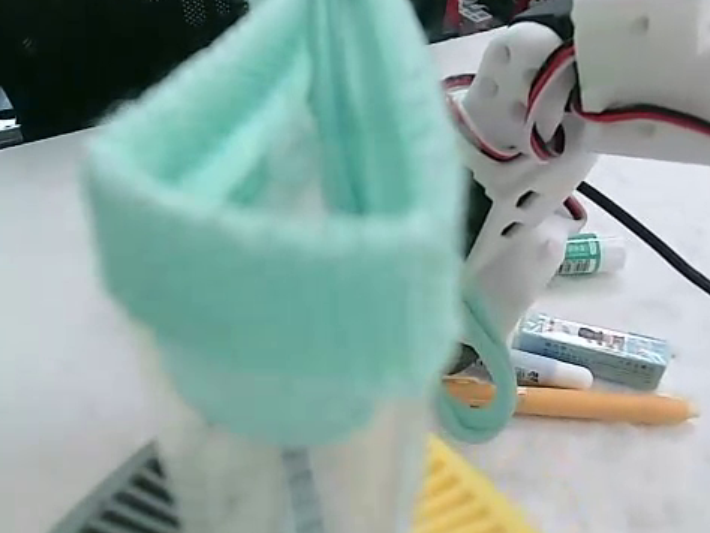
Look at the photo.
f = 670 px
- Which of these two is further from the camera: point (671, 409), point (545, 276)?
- point (671, 409)
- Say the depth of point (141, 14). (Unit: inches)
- approx. 22.0 in
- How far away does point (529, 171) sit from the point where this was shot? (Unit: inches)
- approx. 7.4 in
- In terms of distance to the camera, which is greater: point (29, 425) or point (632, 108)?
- point (29, 425)
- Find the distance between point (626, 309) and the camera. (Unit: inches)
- approx. 12.9 in
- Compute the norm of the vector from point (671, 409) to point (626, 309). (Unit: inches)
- approx. 2.4 in
